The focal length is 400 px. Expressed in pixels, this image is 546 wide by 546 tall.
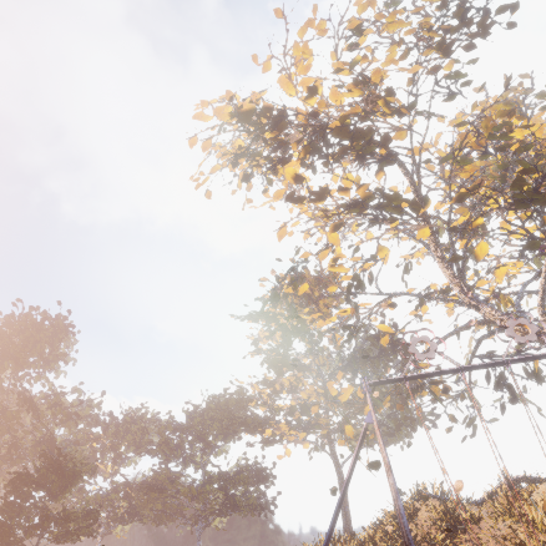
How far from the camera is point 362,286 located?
21.2 metres

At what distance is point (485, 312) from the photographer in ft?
77.4

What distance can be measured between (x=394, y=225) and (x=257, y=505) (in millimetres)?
33512

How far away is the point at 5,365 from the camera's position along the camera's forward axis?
37.9 meters

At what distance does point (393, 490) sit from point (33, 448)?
3996 cm

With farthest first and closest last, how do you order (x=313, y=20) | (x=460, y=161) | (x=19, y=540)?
1. (x=19, y=540)
2. (x=460, y=161)
3. (x=313, y=20)

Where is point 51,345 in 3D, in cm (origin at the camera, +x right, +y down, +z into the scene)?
(-2514, 820, 4294)

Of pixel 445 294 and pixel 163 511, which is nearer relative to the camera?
pixel 445 294

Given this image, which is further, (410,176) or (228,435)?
(228,435)

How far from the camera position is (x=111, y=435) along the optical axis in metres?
47.5

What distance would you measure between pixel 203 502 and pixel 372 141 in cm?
3637

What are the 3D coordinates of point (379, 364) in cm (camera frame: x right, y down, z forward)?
(1113, 970, 4406)

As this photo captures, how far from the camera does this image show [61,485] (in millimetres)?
26485

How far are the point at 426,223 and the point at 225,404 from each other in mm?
32620

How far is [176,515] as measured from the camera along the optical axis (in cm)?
4594

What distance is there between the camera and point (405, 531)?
9.23 metres

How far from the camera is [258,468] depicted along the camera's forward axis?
43.3m

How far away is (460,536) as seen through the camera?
2011cm

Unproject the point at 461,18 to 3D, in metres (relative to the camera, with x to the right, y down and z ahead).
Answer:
(9.12, -12.51, 20.43)

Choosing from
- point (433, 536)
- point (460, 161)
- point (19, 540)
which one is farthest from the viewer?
point (19, 540)

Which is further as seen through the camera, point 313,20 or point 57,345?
point 57,345

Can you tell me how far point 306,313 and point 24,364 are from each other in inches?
1249

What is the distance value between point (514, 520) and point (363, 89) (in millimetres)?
21223
